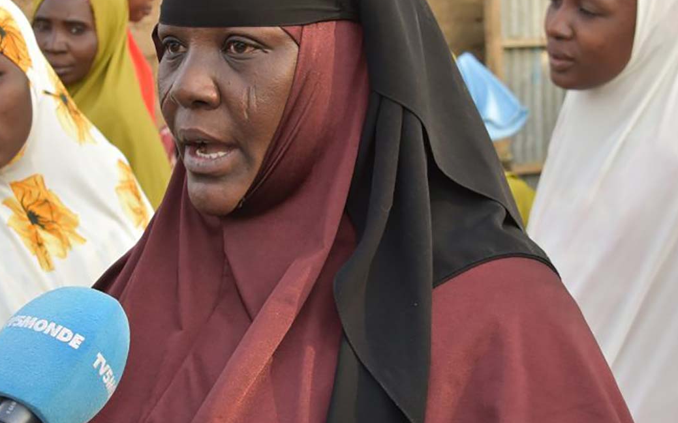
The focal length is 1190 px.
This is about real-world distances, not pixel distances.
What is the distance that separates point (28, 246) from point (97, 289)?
1.08 metres

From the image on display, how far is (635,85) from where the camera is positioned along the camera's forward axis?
420 cm

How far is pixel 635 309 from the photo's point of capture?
392 cm

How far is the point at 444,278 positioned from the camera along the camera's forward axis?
1.77m

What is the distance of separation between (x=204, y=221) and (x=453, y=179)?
0.45 metres

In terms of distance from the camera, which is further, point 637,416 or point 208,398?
point 637,416

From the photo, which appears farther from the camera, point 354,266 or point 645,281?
point 645,281

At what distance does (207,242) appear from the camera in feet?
6.50

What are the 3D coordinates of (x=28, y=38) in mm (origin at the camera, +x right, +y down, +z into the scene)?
(-896, -501, 3386)

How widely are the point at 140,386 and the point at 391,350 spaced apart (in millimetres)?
431

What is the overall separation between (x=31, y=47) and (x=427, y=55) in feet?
5.71

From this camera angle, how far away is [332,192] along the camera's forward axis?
1836mm

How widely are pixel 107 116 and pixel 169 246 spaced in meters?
2.95

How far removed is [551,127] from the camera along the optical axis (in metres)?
10.1

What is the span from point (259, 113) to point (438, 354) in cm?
46

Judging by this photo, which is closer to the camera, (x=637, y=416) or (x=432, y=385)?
(x=432, y=385)

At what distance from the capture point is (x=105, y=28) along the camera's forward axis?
5.01 m

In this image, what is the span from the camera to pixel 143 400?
1868mm

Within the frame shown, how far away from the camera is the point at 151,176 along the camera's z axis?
4.73 meters

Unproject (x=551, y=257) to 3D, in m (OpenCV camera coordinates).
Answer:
(0.75, 0.16, 4.21)

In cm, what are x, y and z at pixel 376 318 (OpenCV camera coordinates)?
(6, 16, 175)
